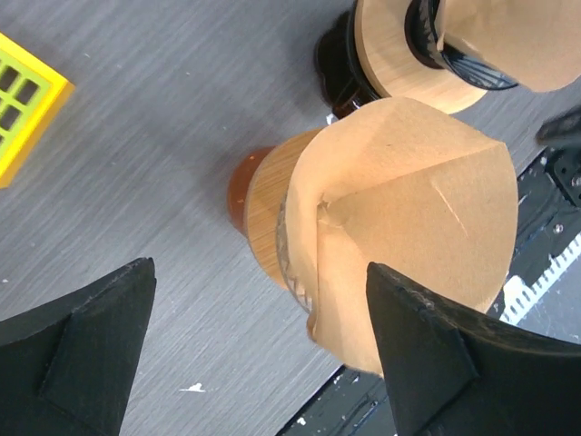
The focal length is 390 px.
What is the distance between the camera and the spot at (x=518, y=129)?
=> The camera is 42.9 cm from the spot at (x=518, y=129).
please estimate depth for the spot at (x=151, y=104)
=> 31.7 cm.
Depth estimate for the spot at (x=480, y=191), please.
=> Maybe 16.6 cm.
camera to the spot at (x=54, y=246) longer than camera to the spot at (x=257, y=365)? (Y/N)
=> N
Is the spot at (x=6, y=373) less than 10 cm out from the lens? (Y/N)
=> Y
